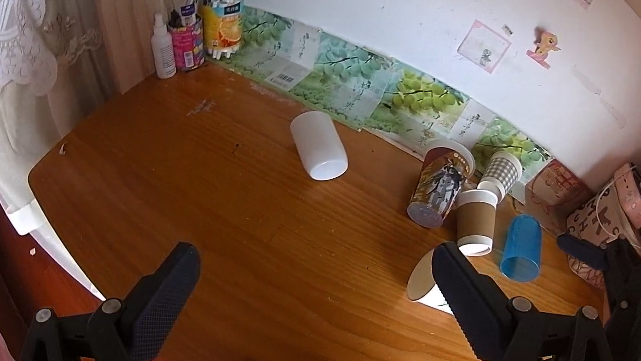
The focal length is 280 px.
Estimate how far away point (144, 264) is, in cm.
27.9
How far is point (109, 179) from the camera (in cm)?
33.5
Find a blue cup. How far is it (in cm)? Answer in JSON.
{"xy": [513, 266], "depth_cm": 35.0}
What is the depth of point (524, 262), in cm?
33.8
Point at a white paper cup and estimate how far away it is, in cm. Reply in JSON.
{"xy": [316, 137], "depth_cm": 37.7}
